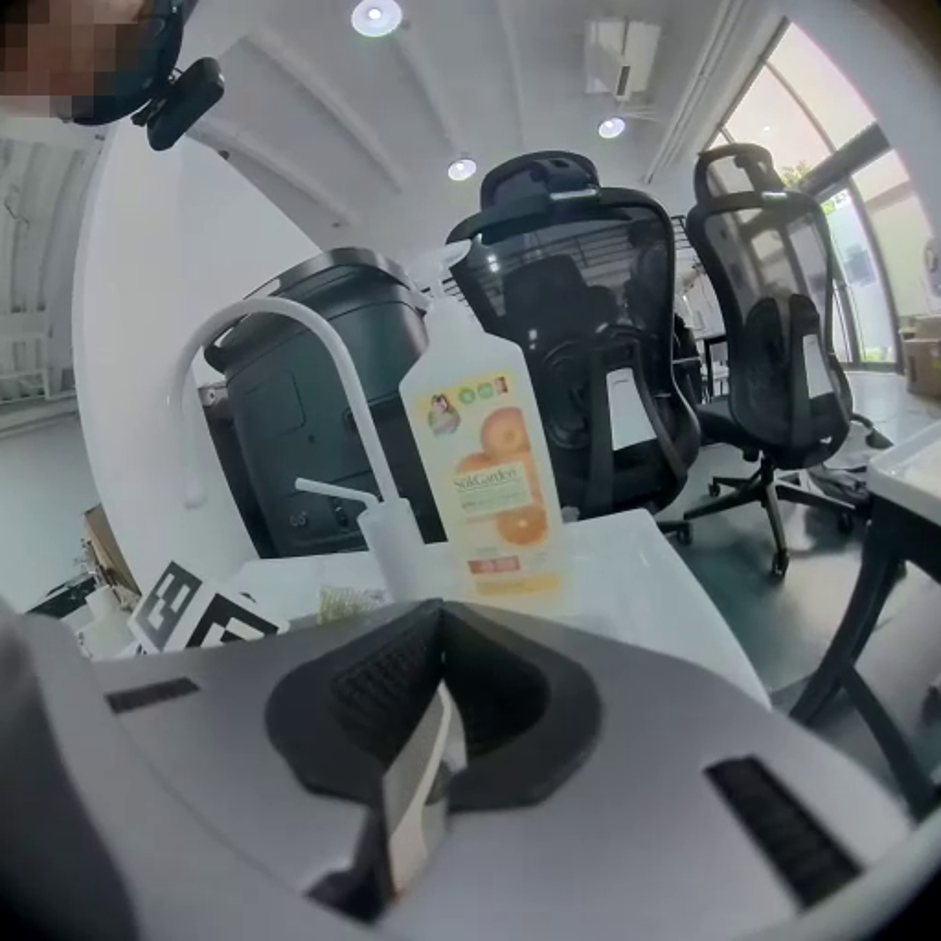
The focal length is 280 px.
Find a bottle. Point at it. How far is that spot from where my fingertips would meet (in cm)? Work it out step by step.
Where the fingertips would meet: at (434, 599), depth ≈ 10.7 cm
Bottle: at (469, 399), depth ≈ 18.9 cm
Ahead = object depth − fingertip depth = 18.9 − 10.7 = 8.2 cm
Right of the fingertips ≈ 1.9 cm
Down from the fingertips ≈ -10.1 cm
Distance = √(ahead² + right² + down²) = √(8.2² + 1.9² + (-10.1)²) = 13.1 cm
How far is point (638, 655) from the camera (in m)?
0.060
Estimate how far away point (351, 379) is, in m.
0.236
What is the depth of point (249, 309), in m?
0.206
